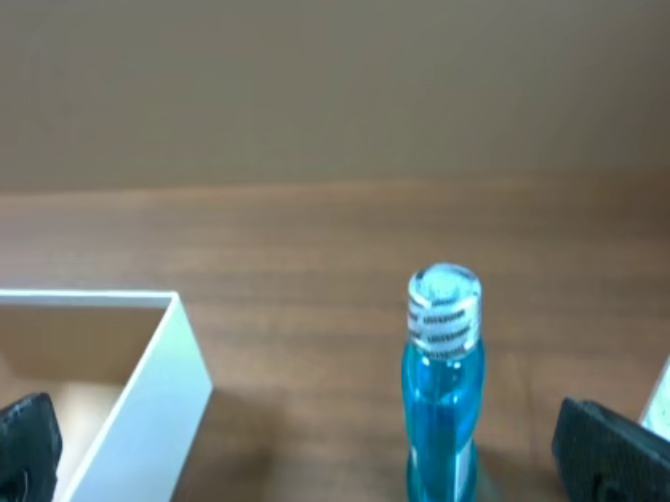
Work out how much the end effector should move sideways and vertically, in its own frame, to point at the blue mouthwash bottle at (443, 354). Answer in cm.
Right: 5.3 centimeters and down: 7.2 centimeters
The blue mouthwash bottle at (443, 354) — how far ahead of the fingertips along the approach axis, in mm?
About 112 millimeters
